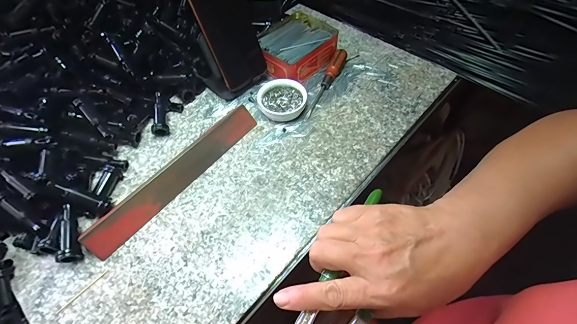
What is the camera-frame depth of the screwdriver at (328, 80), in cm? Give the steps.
Edges: (345, 50), (304, 119)
Real size across the line of sight ≈ 12.6 cm
Size in pixels = √((345 - 304)² + (119 - 50)²) = 80 px
Focal length ≈ 300 px
Distance = focal length · real size / size in pixels = 300 · 12.6 / 80 = 47.2 cm
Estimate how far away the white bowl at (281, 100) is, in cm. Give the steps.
Edges: (256, 100), (307, 100)
Real size across the line of sight ≈ 7.7 cm
Size in pixels = 307 - 256 = 51 px
Distance = focal length · real size / size in pixels = 300 · 7.7 / 51 = 45.3 cm
